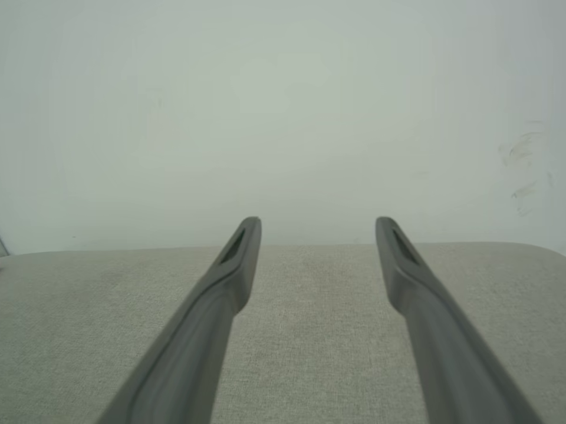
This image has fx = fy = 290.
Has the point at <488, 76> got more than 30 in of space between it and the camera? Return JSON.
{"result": false}
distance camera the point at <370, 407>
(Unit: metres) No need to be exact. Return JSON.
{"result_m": 0.22}
